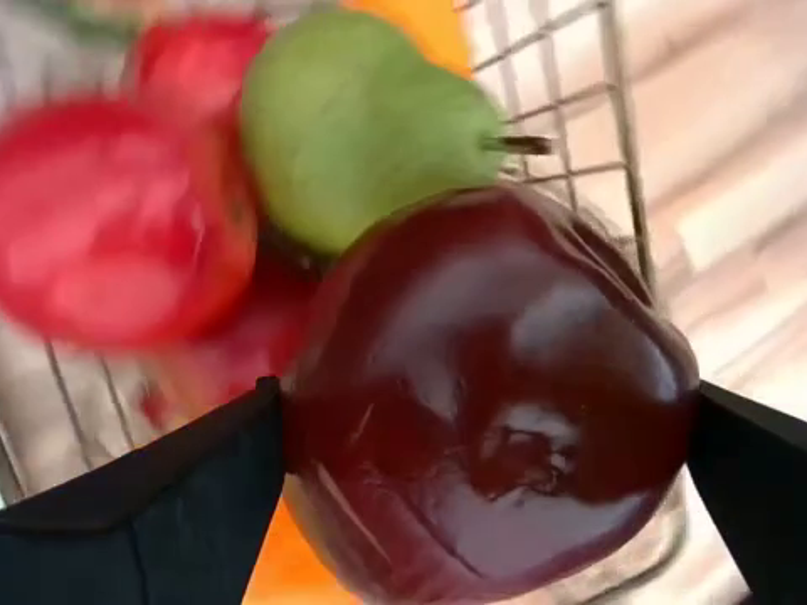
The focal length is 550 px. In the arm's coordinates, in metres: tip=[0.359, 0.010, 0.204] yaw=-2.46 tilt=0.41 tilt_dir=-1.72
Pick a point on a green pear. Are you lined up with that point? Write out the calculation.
Green pear: pixel (353, 125)
Going straight down, the gripper lands at: (494, 396)
Gap right in the image ≈ -0.018 m
Gap up in the image ≈ 0.066 m
Image right, in the arm's axes = (cos(yaw), sin(yaw)) = (cos(-2.46), sin(-2.46)) = (-0.777, -0.630)
Image up, in the arm's axes = (-sin(yaw), cos(yaw)) = (0.630, -0.777)
Move = gap right * image right + gap up * image up = -0.018 * (-0.777, -0.630) + 0.066 * (0.630, -0.777) = (0.056, -0.040) m
Target = tip + move = (0.359, 0.010) + (0.056, -0.040) = (0.415, -0.030) m
Distance to move = sqrt(0.056^2 + (-0.040)^2) = 0.069 m
Lined up (within 0.02 m)? 0.069 >= 0.02, so no
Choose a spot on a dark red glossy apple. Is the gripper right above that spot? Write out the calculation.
Dark red glossy apple: pixel (485, 412)
Going straight down, the gripper lands at: (494, 396)
Gap right in the image ≈ -0.013 m
Gap up in the image ≈ 0.004 m
Image right, in the arm's axes = (cos(yaw), sin(yaw)) = (cos(-2.46), sin(-2.46)) = (-0.777, -0.630)
Image up, in the arm's axes = (-sin(yaw), cos(yaw)) = (0.630, -0.777)
Move = gap right * image right + gap up * image up = -0.013 * (-0.777, -0.630) + 0.004 * (0.630, -0.777) = (0.013, 0.005) m
Target = tip + move = (0.359, 0.010) + (0.013, 0.005) = (0.372, 0.015) m
Distance to move = sqrt(0.013^2 + 0.005^2) = 0.014 m
Lined up (within 0.02 m)? 0.014 < 0.02, so yes
